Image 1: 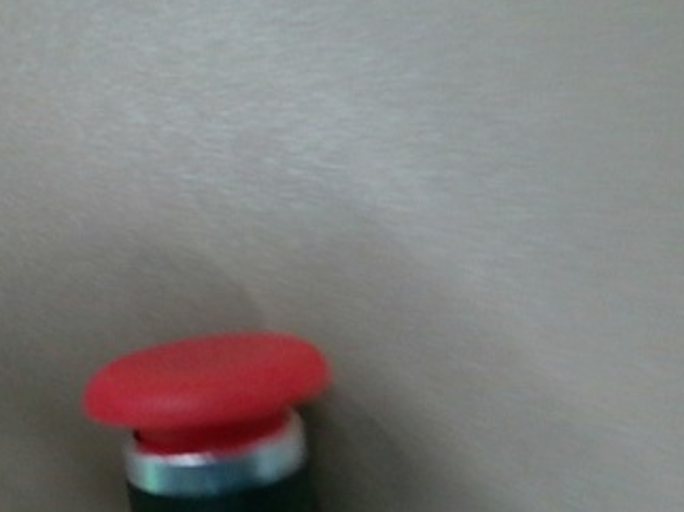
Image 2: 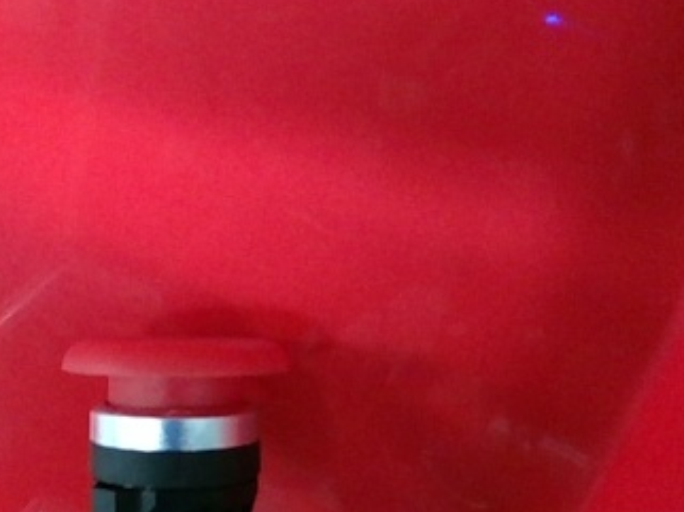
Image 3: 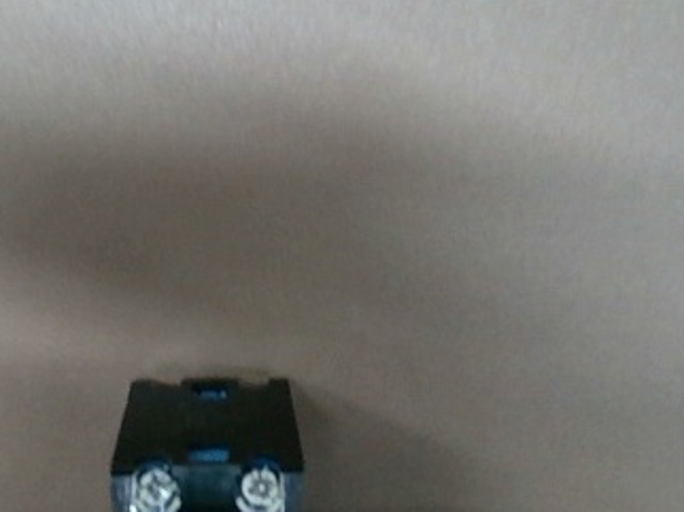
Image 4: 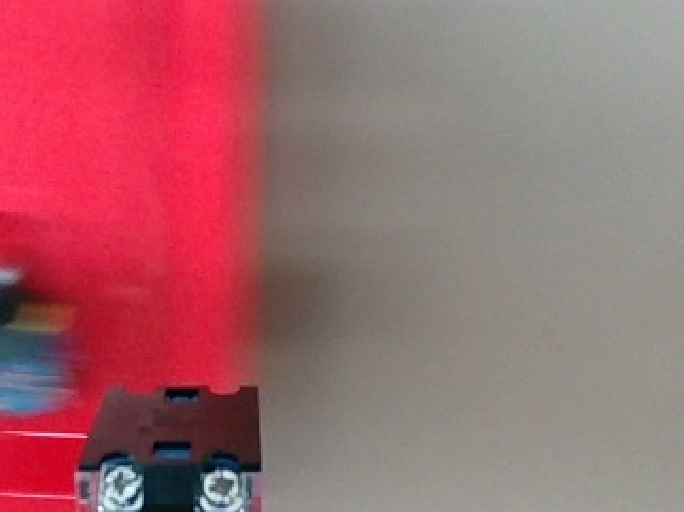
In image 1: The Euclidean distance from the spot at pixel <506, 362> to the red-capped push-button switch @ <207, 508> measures 6.1cm.
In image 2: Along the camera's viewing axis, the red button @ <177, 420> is 13.0cm out.
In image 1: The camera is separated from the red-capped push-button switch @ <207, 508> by 11.8cm.
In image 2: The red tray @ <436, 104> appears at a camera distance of 13.8cm.
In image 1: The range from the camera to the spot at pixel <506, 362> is 15.1cm.
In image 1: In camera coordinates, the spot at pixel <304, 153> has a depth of 14.6cm.
